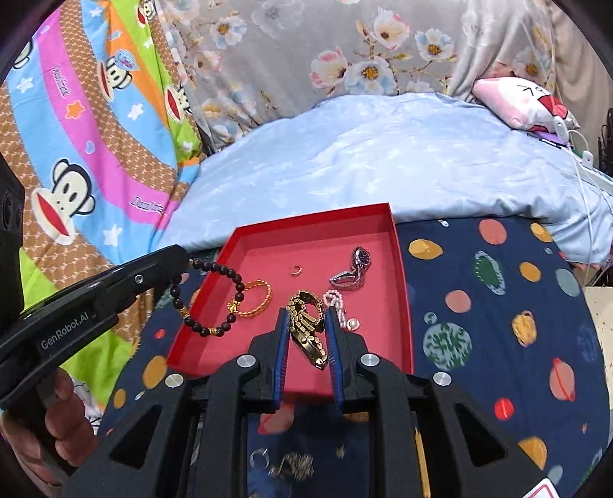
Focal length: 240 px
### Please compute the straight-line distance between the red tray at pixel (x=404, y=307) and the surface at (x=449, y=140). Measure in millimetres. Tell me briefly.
About 508 mm apart.

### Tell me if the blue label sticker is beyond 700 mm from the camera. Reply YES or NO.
No blue label sticker in view, so I can't say.

